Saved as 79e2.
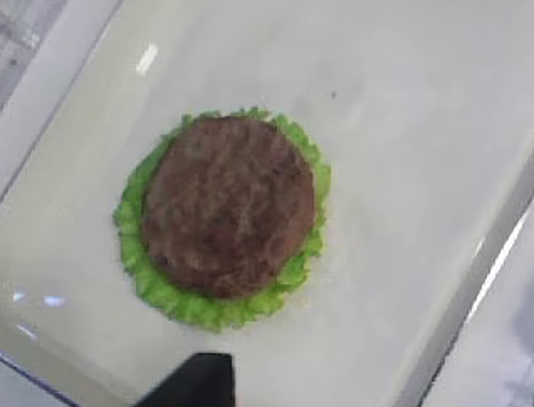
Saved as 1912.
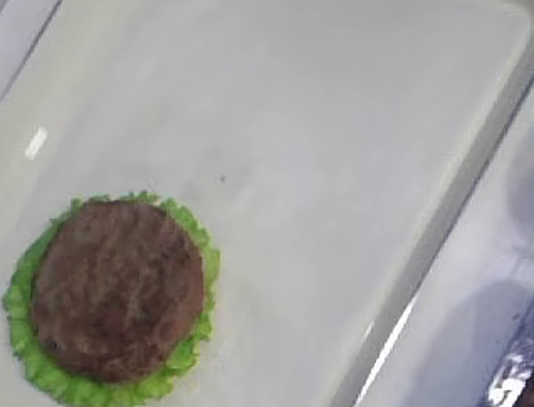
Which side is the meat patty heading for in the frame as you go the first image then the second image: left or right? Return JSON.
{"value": "left"}
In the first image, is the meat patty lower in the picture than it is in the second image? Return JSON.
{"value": "no"}
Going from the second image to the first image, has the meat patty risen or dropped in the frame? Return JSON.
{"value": "risen"}
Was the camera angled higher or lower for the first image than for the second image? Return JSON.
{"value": "lower"}
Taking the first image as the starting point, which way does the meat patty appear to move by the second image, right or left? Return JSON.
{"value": "left"}
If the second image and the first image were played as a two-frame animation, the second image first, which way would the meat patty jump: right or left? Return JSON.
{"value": "right"}
